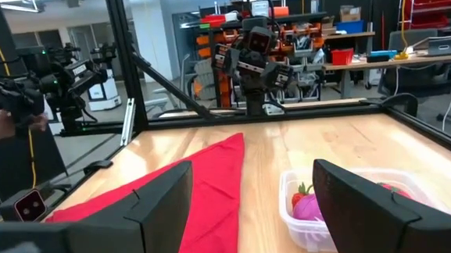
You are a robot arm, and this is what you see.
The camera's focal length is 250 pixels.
<question>Would the gripper have to move left or right to meet the strawberry @ (303, 190)?</question>
<answer>right</answer>
<question>What lateral and vertical jog brings the TCP onto the line toward the red cloth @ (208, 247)?</question>
<answer>0.035 m to the left, 0.195 m down</answer>
<question>What is the distance between the camera and the red cloth?</question>
<answer>0.312 m</answer>
<question>distance from camera to the strawberry @ (303, 190)?</question>
<answer>0.355 m</answer>
